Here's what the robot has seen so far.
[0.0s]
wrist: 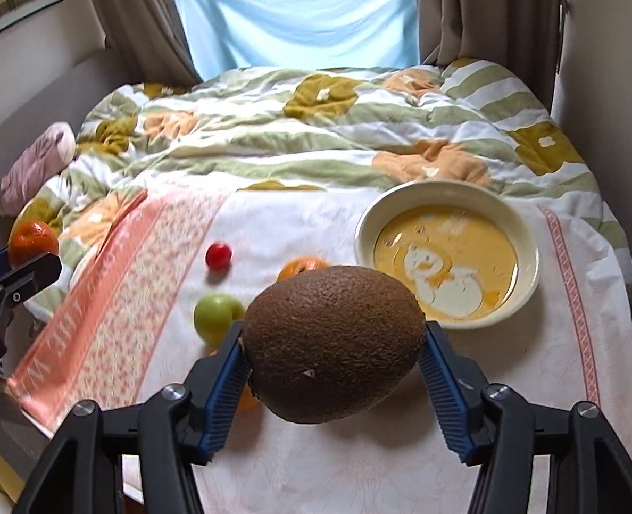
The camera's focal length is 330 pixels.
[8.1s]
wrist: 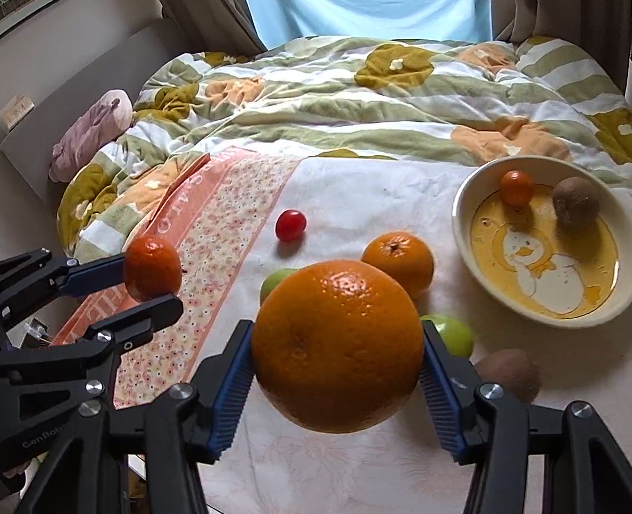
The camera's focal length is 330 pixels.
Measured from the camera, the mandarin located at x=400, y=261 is 24.0 centimetres away.
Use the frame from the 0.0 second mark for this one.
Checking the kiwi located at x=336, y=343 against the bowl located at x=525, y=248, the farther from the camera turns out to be the bowl.
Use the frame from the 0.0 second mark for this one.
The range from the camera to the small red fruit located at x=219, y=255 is 37.1 centimetres.
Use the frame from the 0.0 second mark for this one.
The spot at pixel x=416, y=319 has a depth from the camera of 9.9 centimetres.
